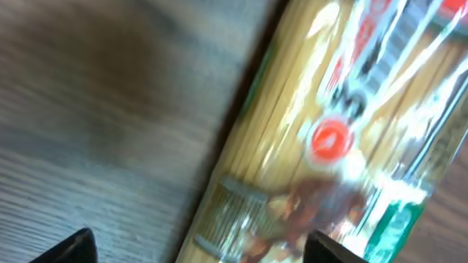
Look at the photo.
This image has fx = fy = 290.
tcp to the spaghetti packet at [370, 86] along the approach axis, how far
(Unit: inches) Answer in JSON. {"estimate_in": 1.6}
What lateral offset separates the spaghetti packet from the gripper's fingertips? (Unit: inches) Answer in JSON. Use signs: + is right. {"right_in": 2.7}
